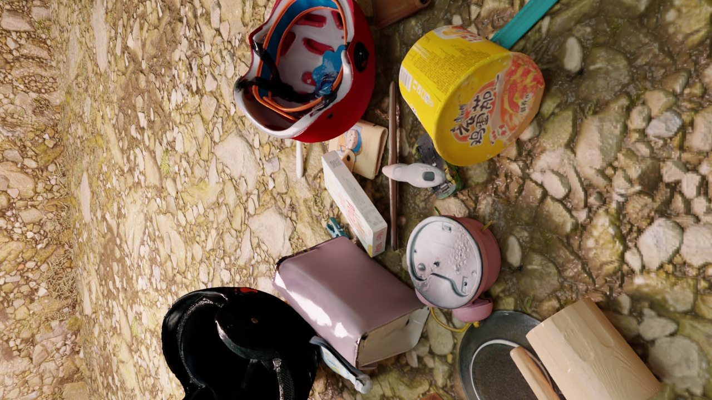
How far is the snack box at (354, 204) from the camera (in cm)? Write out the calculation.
Edges: (321, 156), (385, 250)
True size ≈ 17.4 cm
Size in pixels = √((385 - 321)² + (250 - 156)²) = 114 px
Focal length ≈ 510 px
Distance = focal length × true size / size in pixels = 510 × 17.4 / 114 = 77.8 cm
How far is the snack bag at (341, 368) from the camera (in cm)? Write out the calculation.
Edges: (310, 340), (370, 390)
True size ≈ 11.8 cm
Size in pixels = √((370 - 310)² + (390 - 340)²) = 78 px
Distance = focal length × true size / size in pixels = 510 × 11.8 / 78 = 77.2 cm
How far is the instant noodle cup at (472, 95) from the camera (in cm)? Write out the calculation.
Edges: (429, 31), (503, 150)
True size ≈ 16.0 cm
Size in pixels = √((503 - 429)² + (150 - 31)²) = 140 px
Distance = focal length × true size / size in pixels = 510 × 16.0 / 140 = 58.3 cm
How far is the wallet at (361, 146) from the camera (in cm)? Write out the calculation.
Edges: (329, 141), (381, 158)
True size ≈ 8.7 cm
Size in pixels = √((381 - 329)² + (158 - 141)²) = 55 px
Distance = focal length × true size / size in pixels = 510 × 8.7 / 55 = 80.7 cm
